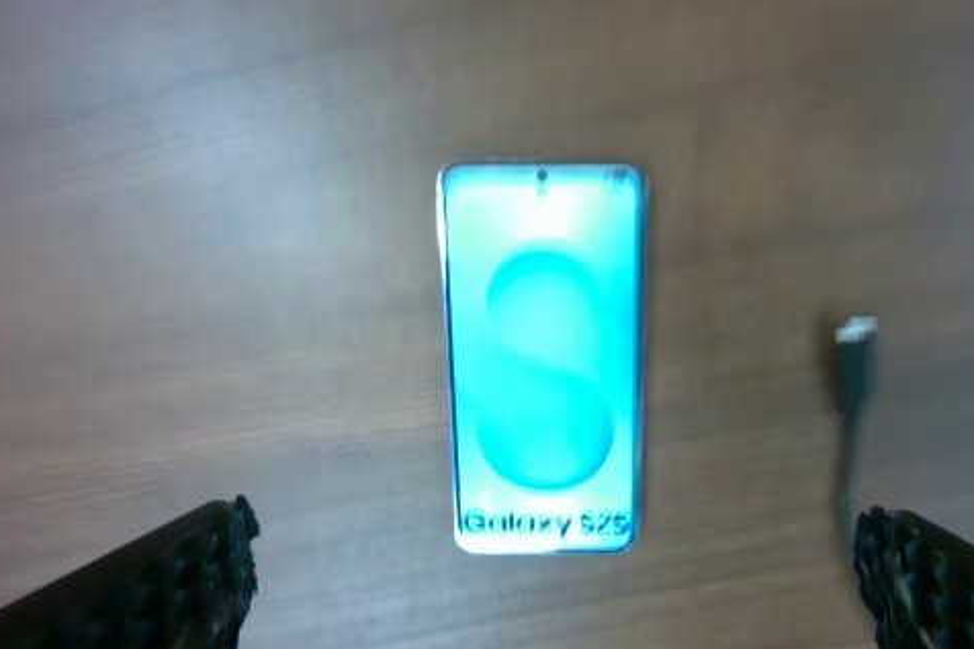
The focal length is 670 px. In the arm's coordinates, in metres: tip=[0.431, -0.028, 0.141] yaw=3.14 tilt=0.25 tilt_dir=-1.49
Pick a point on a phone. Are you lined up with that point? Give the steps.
Phone: pixel (541, 222)
Going straight down, the gripper lands at: (574, 317)
Error right in the image: about -0.011 m
Error up in the image: about 0.034 m
Image right, in the arm's axes = (cos(yaw), sin(yaw)) = (cos(3.14), sin(3.14)) = (-1.000, 0.002)
Image up, in the arm's axes = (-sin(yaw), cos(yaw)) = (-0.002, -1.000)
Move = error right * image right + error up * image up = -0.011 * (-1.000, 0.002) + 0.034 * (-0.002, -1.000) = (0.011, -0.034) m
Goal = tip + move = (0.431, -0.028) + (0.011, -0.034) = (0.442, -0.062) m
Distance to move = sqrt(0.011^2 + (-0.034)^2) = 0.036 m
Lined up (within 0.02 m)? 0.036 >= 0.02, so no
